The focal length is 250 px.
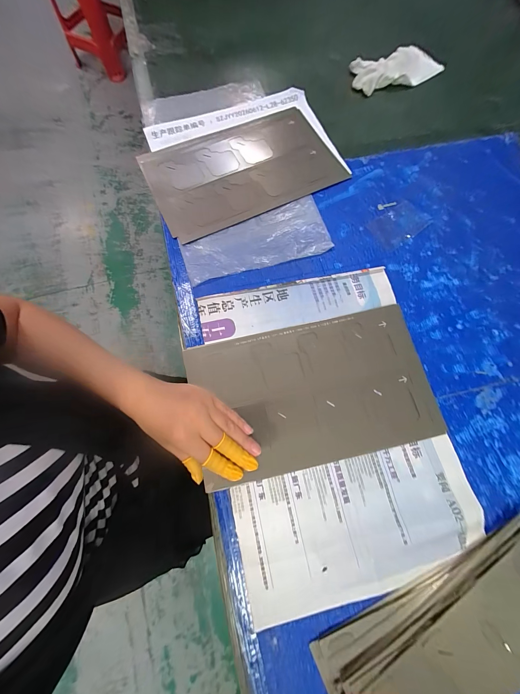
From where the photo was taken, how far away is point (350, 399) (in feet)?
1.032

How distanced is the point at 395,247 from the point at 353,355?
0.187 meters

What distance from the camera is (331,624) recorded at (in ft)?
0.839

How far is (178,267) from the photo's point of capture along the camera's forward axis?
0.358 meters

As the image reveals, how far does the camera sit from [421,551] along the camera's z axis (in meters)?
0.267

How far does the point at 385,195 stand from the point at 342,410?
35.0 centimetres

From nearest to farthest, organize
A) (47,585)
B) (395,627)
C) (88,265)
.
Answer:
(47,585)
(395,627)
(88,265)

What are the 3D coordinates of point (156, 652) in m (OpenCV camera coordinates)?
(-0.347, 1.026, 0.828)

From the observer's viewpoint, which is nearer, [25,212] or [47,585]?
[47,585]

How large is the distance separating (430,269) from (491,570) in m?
0.366

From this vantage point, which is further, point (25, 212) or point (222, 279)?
point (25, 212)

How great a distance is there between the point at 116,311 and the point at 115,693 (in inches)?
53.06

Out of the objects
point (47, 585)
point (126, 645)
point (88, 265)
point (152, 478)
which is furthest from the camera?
point (88, 265)

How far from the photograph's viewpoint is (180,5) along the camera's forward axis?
57.7cm

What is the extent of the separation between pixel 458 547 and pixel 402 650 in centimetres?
11.3

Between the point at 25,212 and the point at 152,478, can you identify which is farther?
the point at 25,212

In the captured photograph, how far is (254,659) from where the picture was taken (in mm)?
250

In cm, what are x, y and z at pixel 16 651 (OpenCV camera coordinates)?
(-15.2, 19.0, 15.4)

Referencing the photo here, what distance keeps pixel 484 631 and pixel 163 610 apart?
1.046 meters

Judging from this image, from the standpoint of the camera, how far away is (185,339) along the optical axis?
1.096 feet

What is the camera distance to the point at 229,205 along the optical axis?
0.382 m

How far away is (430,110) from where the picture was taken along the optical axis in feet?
1.491

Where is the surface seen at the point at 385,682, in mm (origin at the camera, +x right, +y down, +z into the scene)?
(118, 317, 233)
